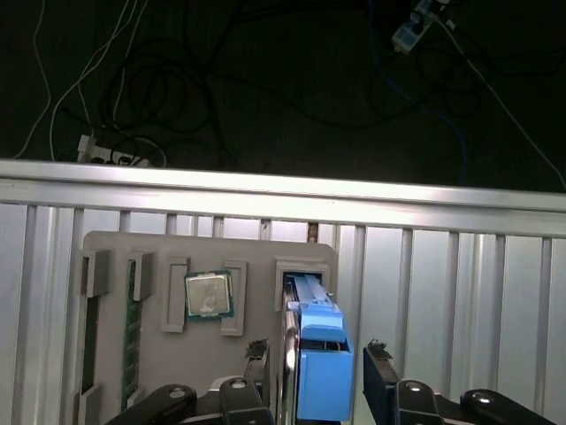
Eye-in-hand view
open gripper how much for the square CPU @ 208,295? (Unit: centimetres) Close to 3.6cm.
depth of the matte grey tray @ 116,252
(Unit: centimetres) It's 28.2cm away.
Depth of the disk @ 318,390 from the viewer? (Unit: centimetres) Estimated at 13.3cm.
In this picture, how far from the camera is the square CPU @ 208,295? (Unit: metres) Close to 0.272m.
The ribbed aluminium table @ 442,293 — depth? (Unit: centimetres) Its depth is about 29.2cm.
